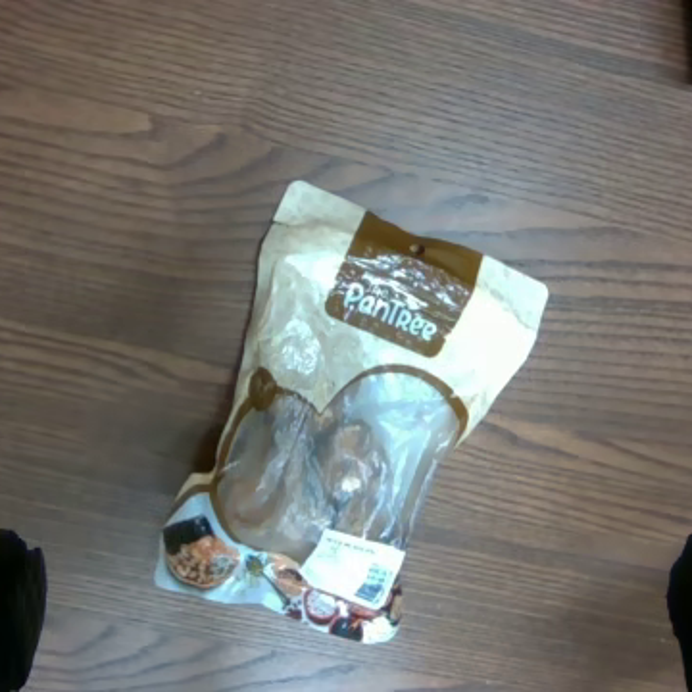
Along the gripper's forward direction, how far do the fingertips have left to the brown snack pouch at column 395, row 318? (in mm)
~235 mm
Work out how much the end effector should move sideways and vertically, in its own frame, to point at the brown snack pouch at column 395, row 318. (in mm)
right: 32 mm / down: 60 mm
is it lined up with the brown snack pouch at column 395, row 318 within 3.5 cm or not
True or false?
false
